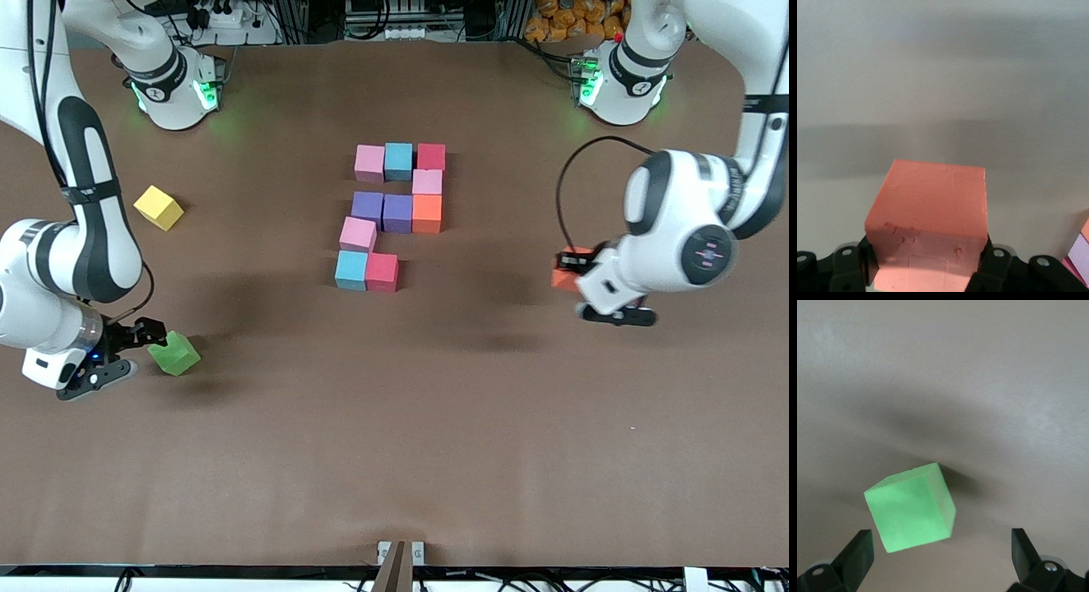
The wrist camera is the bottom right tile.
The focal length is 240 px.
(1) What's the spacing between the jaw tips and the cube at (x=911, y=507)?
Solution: 4.4 cm
